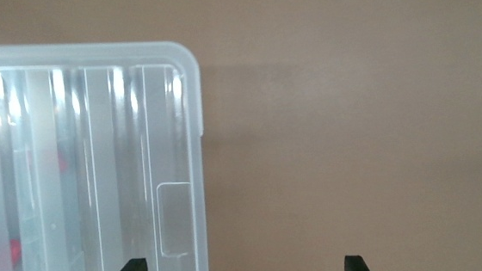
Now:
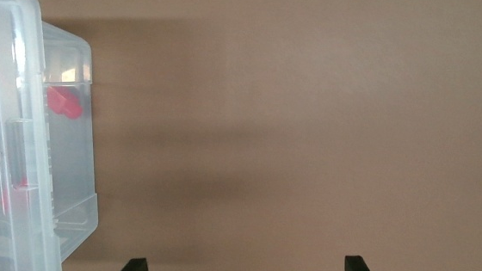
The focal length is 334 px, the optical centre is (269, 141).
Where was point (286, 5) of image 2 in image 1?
[272, 49]
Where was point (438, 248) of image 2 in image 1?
[430, 268]
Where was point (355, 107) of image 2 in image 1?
[343, 142]
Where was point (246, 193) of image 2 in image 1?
[244, 235]
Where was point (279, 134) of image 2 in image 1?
[273, 174]
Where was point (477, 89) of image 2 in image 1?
[451, 118]
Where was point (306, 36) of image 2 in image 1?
[294, 78]
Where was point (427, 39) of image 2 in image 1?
[404, 75]
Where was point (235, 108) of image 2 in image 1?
[228, 152]
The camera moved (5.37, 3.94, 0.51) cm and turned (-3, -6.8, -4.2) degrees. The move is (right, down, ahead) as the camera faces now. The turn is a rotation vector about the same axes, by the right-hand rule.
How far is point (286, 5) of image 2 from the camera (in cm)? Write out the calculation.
Match in image 1: (272, 49)
Lens distortion: small
With the camera's turn undone = (272, 49) rotated by (3, 6.8, 4.2) degrees = (320, 31)
Parallax in x = 320 - 286 = 34 px
Pixels from centre = 320 - 269 = 51 px
Depth = (focal length × move right - pixels from centre × move ahead) / parallax = (334 × 5.37 - 51 × 0.51) / 34 = (1793.58 - 26.01) / 34 = 1767.57 / 34 = 52.0 cm
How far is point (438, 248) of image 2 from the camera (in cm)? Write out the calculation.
Match in image 1: (430, 268)
Lens distortion: small
With the camera's turn undone = (430, 268) rotated by (3, 6.8, 4.2) degrees = (468, 269)
Parallax in x = 468 - 438 = 30 px
Pixels from centre = 468 - 269 = 199 px
Depth = (focal length × move right - pixels from centre × move ahead) / parallax = (334 × 5.37 - 199 × 0.51) / 30 = (1793.58 - 101.49) / 30 = 1692.09 / 30 = 56.4 cm
